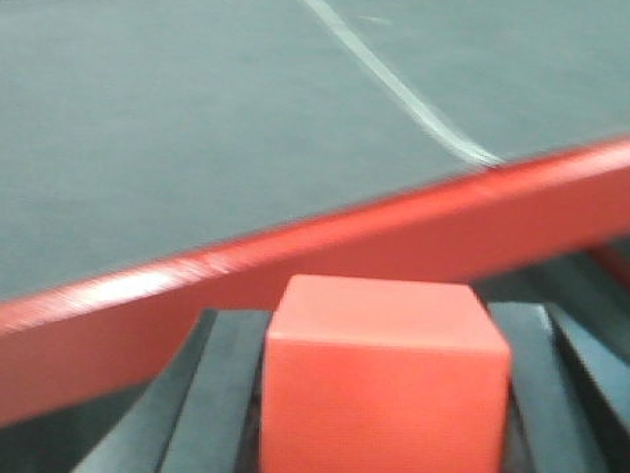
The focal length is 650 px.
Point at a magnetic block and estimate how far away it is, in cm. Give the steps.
Position in the image: (383, 393)
Opposite edges: (263, 392), (507, 401)
Size in pixels = √((507 − 263)² + (401 − 392)²) = 244 px
Physical size ≈ 3.2 cm
Distance = focal length × physical size ÷ size in pixels = 650 × 3.2 ÷ 244 = 8.5 cm
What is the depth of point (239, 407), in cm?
8.3
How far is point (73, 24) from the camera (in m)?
1.054
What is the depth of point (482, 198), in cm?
51.9
